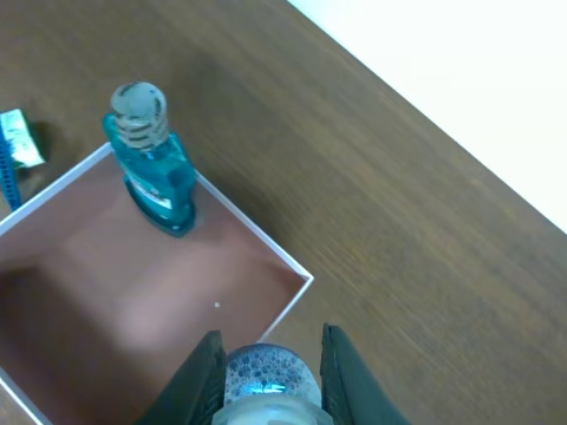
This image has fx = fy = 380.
Q: Which is nearer in depth, point (308, 298) or point (212, 387)?
A: point (212, 387)
B: point (308, 298)
A: A
Q: Straight-line distance, point (212, 387) to point (221, 157)?
A: 0.362 metres
B: 0.215 metres
A: A
Q: What's the depth to point (281, 207)?
A: 0.620 metres
B: 0.412 metres
C: 0.934 metres
A: B
Q: Report the depth value at point (495, 358).
A: 0.404 metres
B: 0.200 metres
A: A
Q: Determine whether point (221, 157) is positioned at a distance of less than 0.94 metres from the camera.
A: Yes
B: No
A: A
Q: How far apart, point to point, are point (71, 141) and point (495, 358)?
A: 0.265 metres
B: 0.493 metres
A: B
Q: How far is point (281, 207) away from point (308, 298)?
A: 0.099 metres
B: 0.155 metres
A: A
Q: i need the depth for point (380, 337)
A: 0.049 metres
B: 0.098 metres
C: 0.194 metres
D: 0.385 metres
A: D
